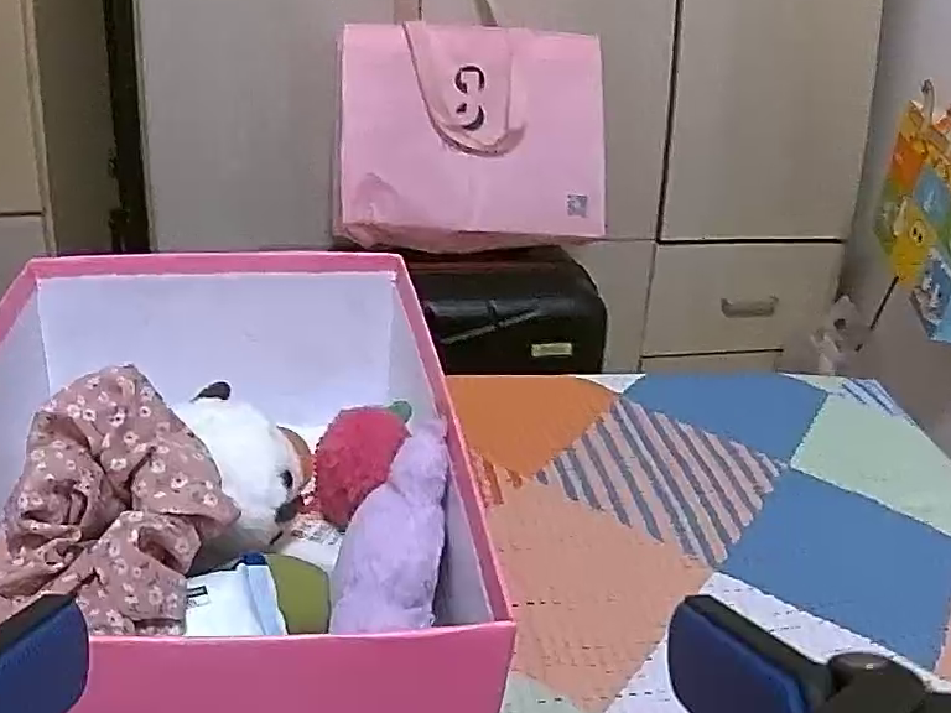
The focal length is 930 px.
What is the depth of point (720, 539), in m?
0.456
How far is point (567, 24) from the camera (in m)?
1.104
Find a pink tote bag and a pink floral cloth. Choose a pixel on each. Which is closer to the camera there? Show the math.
Pink tote bag: pixel (471, 136), depth ≈ 104.8 cm
Pink floral cloth: pixel (113, 504), depth ≈ 35.0 cm
Depths: 35.0 < 104.8
Closer: pink floral cloth
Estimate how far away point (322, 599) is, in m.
0.371
